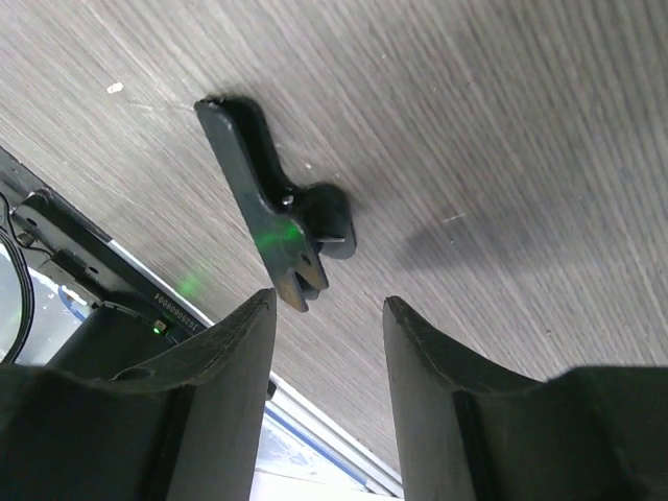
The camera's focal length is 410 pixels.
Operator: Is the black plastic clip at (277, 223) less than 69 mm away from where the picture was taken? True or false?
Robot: false
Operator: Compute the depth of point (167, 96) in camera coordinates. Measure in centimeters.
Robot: approx. 13.8 cm
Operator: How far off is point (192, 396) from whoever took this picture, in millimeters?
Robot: approx. 62 mm
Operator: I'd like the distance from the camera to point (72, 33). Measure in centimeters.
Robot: approx. 13.2 cm
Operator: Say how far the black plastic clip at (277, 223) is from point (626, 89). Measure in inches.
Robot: approx. 4.2 in
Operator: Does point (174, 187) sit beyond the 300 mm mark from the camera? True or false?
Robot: false
